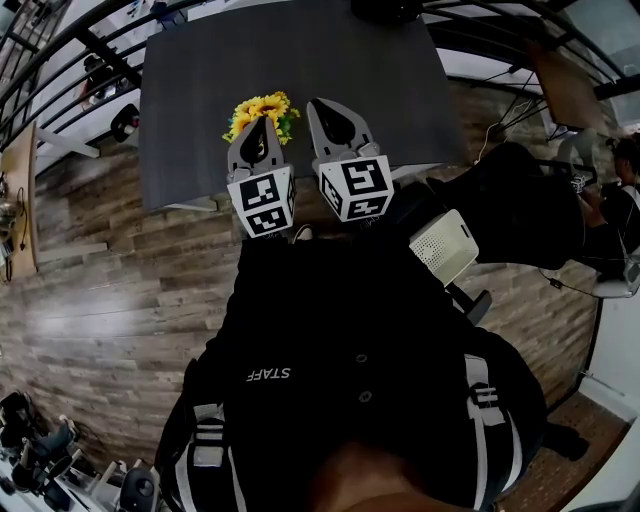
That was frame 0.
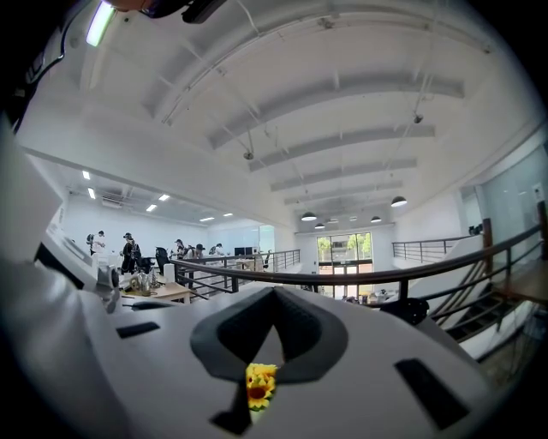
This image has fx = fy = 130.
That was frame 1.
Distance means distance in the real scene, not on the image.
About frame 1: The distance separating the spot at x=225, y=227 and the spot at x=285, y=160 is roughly 3.6 metres.
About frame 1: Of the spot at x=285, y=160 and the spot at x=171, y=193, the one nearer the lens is the spot at x=171, y=193.
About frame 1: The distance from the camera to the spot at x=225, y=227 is 5.2 metres.
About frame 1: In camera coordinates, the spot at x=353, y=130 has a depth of 2.5 metres.
